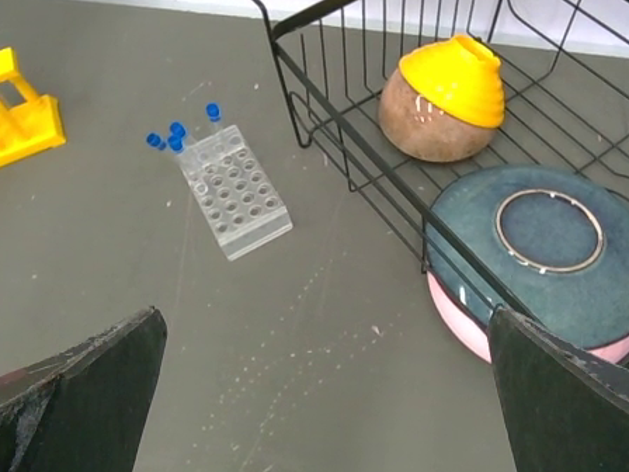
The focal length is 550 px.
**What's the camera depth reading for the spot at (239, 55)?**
72.0 cm

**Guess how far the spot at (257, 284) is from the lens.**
55.6 cm

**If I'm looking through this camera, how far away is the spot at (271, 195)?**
56.7 cm

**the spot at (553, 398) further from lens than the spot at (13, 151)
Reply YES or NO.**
NO

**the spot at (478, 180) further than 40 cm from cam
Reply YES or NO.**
YES

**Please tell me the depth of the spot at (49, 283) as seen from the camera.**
59.2 cm

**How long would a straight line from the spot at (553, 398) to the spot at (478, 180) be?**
44.6 cm

